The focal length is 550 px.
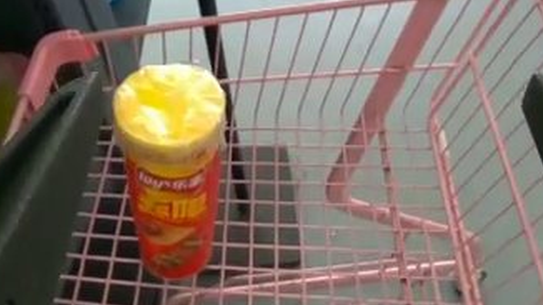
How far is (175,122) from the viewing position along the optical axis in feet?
1.086

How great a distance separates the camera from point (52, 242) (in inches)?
3.80

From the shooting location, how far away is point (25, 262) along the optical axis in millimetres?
86

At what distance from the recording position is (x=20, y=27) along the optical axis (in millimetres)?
545

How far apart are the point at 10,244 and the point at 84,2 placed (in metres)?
0.580

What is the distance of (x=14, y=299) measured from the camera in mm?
82

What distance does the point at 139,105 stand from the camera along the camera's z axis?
0.335 m

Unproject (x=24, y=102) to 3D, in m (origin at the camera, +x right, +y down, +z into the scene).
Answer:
(-0.206, -0.042, 0.452)

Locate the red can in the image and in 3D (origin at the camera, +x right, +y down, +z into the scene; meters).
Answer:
(172, 169), at (-0.062, 0.010, 0.346)

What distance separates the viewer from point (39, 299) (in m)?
0.092

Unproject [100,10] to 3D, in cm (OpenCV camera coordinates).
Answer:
(-20.7, -17.2, 65.0)

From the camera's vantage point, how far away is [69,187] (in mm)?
104

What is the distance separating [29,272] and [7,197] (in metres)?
0.013
